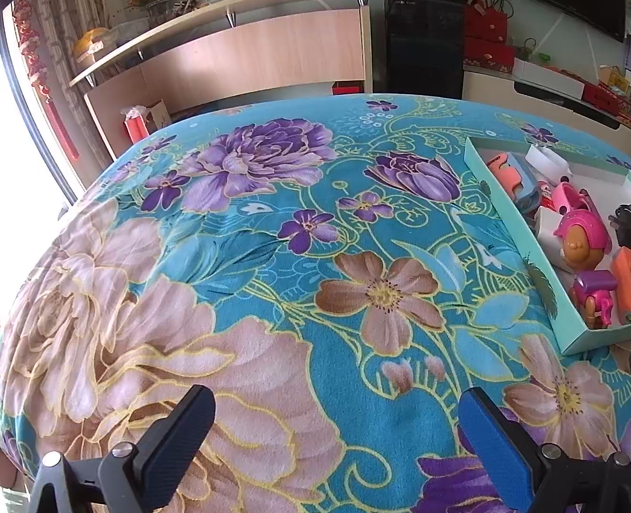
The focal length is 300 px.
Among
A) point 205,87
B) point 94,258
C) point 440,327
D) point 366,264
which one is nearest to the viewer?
point 440,327

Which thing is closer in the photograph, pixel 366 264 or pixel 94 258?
pixel 366 264

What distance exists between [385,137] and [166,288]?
27.8 cm

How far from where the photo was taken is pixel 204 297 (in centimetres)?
19.0

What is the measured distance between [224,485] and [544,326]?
20.6cm

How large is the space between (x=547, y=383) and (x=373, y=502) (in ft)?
0.38

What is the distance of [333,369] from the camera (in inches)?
5.63

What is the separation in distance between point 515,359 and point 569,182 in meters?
0.21

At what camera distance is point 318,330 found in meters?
0.16

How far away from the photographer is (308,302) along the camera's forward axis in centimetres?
17.4

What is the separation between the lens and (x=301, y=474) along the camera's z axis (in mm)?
108

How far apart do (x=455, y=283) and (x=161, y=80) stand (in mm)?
1790

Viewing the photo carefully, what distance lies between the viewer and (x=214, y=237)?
0.767 feet

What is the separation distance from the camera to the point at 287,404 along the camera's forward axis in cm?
13.4

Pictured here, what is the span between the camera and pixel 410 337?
150 millimetres

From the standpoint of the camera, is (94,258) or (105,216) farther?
(105,216)

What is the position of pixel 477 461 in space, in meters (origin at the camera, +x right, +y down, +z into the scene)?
(0.075, 0.093, 0.097)

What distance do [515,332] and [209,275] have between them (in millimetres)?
207

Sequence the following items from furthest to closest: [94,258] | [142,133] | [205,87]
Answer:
[205,87] → [142,133] → [94,258]

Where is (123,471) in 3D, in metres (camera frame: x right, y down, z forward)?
(-0.052, 0.052, 0.049)

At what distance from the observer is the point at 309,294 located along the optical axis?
177 millimetres

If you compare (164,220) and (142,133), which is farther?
(142,133)

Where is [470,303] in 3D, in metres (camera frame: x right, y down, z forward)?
(0.094, 0.026, 0.159)
